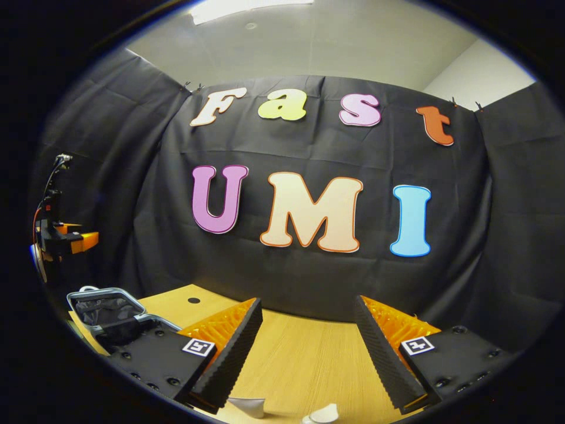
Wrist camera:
point (435, 271) depth value (millimetres): 513
line length point (435, 271) to point (357, 163) (millimetres): 581
distance from camera to point (277, 351) (millimetres): 418
range to point (212, 270) (millimetres): 714
point (357, 163) range from camera (millimetres): 647
distance from point (290, 324) to point (212, 270) (millimetres): 395
camera range to point (290, 324) (millimetres): 572
depth at point (389, 206) (millimetres): 598
